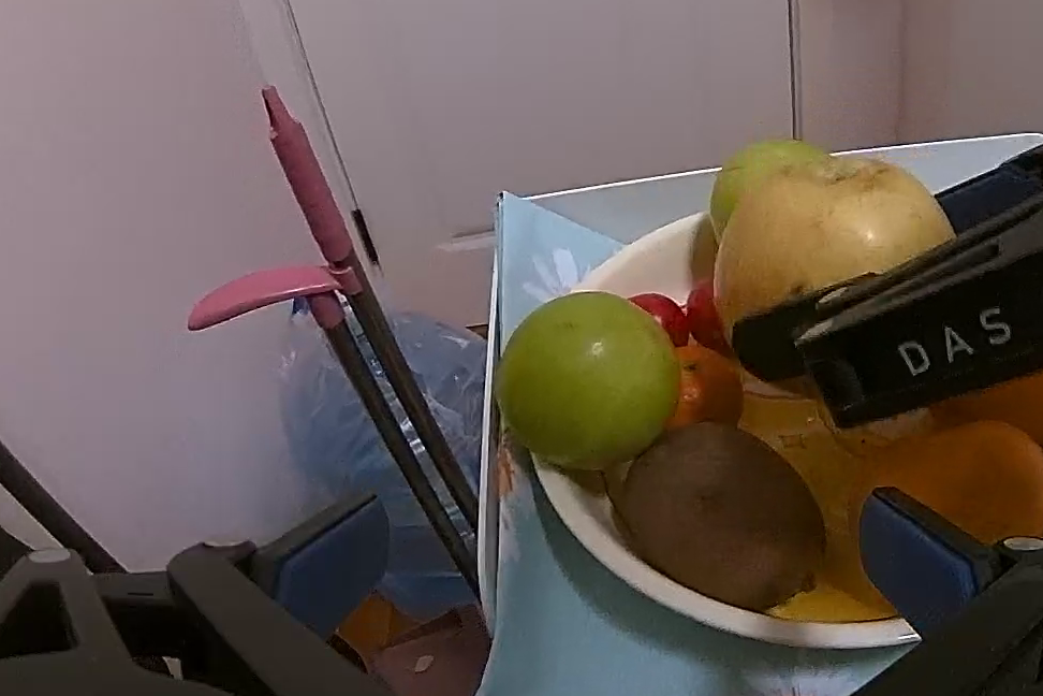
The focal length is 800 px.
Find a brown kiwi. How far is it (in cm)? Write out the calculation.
Position in the image: (708, 503)
Edge pixels: (630, 466), (822, 562)
Apparent size = sqrt((822 - 630)**2 + (562 - 466)**2) = 215 px
Real size ~ 6.1 cm
Depth = focal length * real size / apparent size = 800 * 6.1 / 215 = 22.7 cm
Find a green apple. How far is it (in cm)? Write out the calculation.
Position in the image: (589, 377)
Edge pixels: (508, 341), (667, 421)
Apparent size = sqrt((667 - 508)**2 + (421 - 341)**2) = 178 px
Real size ~ 5.0 cm
Depth = focal length * real size / apparent size = 800 * 5.0 / 178 = 22.5 cm
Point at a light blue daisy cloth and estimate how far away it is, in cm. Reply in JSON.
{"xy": [583, 653], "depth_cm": 22.1}
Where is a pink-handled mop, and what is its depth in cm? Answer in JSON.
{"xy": [333, 285], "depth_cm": 47.4}
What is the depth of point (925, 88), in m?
1.172
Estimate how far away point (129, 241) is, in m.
0.739
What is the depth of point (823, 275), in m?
0.193
